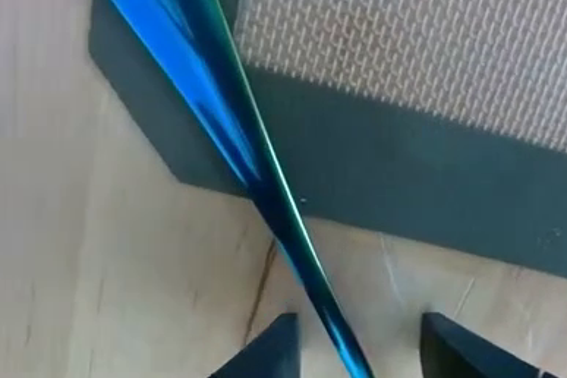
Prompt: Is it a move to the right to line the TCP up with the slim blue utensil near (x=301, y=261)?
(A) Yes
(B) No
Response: B

